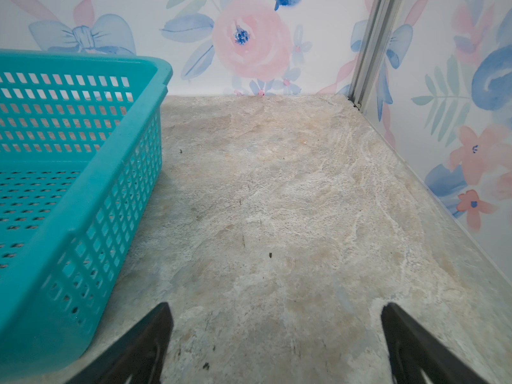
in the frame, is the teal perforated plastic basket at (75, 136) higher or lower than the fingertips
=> Higher
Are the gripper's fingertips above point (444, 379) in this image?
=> Yes
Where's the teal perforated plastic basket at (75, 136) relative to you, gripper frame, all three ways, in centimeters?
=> Left 25.2cm, then up 2.8cm, then forward 19.0cm
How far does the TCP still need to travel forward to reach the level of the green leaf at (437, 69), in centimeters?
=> 29.1cm
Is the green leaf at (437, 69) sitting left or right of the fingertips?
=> Right
